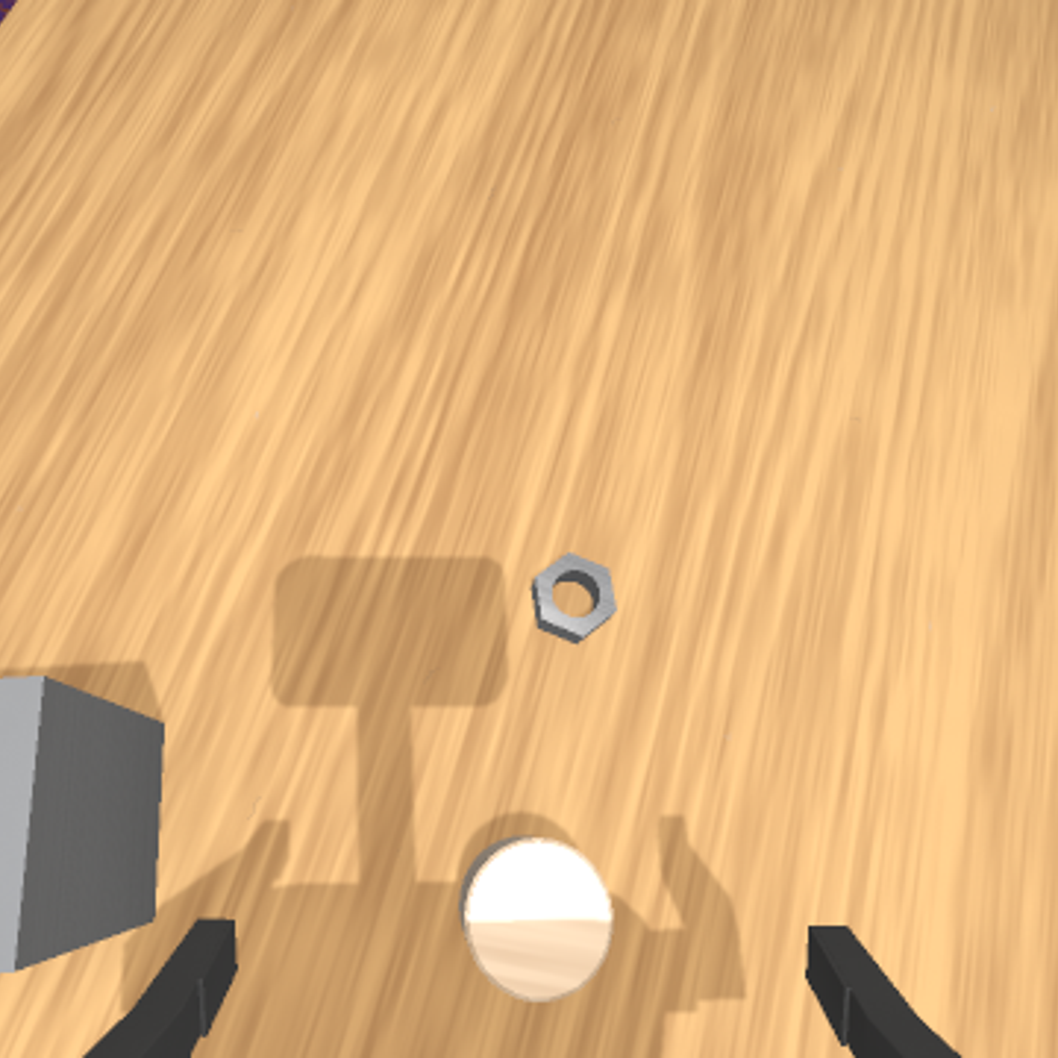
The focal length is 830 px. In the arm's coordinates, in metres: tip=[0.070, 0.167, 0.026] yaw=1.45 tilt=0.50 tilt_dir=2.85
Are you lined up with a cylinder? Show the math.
Cylinder: pixel (536, 918)
Spot straight below the gripper: (493, 914)
Offset right in the image ≈ 0.012 m
Offset up in the image ≈ -0.001 m
Image right, in the arm's axes = (cos(yaw), sin(yaw)) = (cos(1.45), sin(1.45)) = (0.121, 0.993)
Image up, in the arm's axes = (-sin(yaw), cos(yaw)) = (-0.993, 0.121)
Move = offset right × image right + offset up × image up = 0.012 × (0.121, 0.993) + (-0.001) × (-0.993, 0.121) = (0.002, 0.012) m
New position = tip + move = (0.070, 0.167) + (0.002, 0.012) = (0.072, 0.179) m
Length of the move = √(0.002² + 0.012²) = 0.012 m
Lined up (within 0.02 m)? 0.012 < 0.02, so yes
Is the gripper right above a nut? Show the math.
Nut: pixel (574, 574)
Spot straight below the gripper: (493, 914)
Offset right in the image ≈ 0.031 m
Offset up in the image ≈ 0.104 m
Image right, in the arm's axes = (cos(yaw), sin(yaw)) = (cos(1.45), sin(1.45)) = (0.121, 0.993)
Image up, in the arm's axes = (-sin(yaw), cos(yaw)) = (-0.993, 0.121)
Move = offset right × image right + offset up × image up = 0.031 × (0.121, 0.993) + 0.104 × (-0.993, 0.121) = (-0.100, 0.043) m
New position = tip + move = (0.070, 0.167) + (-0.100, 0.043) = (-0.030, 0.210) m
Length of the move = √((-0.100)² + 0.043²) = 0.109 m
Lined up (within 0.02 m)? 0.109 ≥ 0.02, so no
